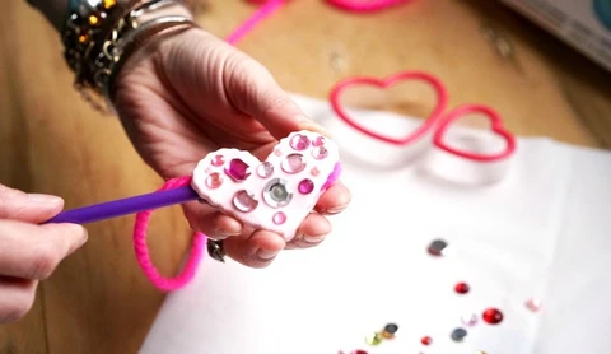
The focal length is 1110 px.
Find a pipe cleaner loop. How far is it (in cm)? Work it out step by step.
Position in the image: (145, 250)
Edge pixels: (162, 186), (169, 290)
Apparent size = √((169 - 162)² + (290 - 186)²) = 104 px
True size ≈ 5.0 cm
Depth = focal length × true size / apparent size = 1110 × 5.0 / 104 = 53.4 cm
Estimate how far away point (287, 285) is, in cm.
54.9
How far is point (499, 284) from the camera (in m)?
0.550
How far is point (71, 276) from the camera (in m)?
0.551
